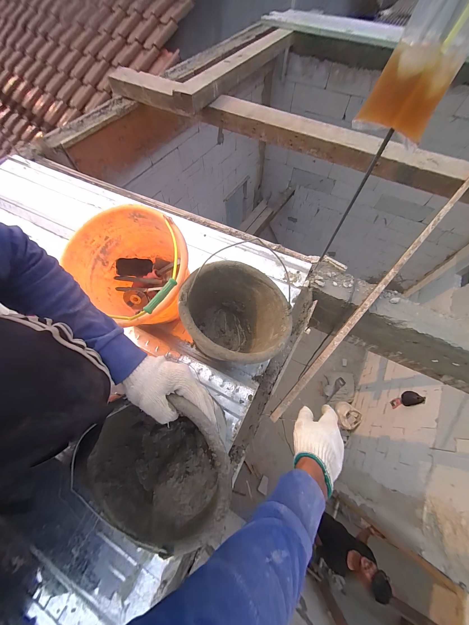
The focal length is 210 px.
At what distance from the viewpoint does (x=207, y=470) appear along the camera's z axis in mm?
373

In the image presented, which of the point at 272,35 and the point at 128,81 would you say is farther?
the point at 272,35

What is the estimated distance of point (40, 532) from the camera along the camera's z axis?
0.403m

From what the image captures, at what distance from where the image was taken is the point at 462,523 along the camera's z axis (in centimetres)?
134.8

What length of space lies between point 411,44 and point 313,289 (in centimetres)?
51.5

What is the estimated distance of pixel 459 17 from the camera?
237 millimetres

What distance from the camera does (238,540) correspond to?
248mm

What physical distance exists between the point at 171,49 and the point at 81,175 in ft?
5.459

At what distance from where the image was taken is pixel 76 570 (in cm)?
39.3

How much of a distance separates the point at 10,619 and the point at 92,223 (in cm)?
79.2

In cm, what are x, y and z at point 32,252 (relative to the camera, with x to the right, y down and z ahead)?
(-27.6, -8.2, 29.1)

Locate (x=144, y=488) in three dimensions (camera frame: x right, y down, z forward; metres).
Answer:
(-0.173, 0.340, 0.411)

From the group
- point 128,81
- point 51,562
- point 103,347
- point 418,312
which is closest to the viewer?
point 103,347

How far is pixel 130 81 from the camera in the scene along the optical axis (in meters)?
1.220

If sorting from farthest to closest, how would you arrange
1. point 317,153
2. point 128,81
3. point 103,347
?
point 128,81 → point 317,153 → point 103,347

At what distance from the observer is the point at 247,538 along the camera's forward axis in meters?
0.246

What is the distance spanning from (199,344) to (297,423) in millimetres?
244

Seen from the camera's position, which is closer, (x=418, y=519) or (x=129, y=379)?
(x=129, y=379)

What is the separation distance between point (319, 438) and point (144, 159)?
205.4cm

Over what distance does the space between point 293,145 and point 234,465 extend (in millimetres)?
1424

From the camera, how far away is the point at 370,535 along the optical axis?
188.3 centimetres

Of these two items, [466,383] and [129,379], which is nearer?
[129,379]

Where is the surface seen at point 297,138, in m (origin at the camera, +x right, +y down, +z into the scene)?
(0.320, -0.878, 1.076)
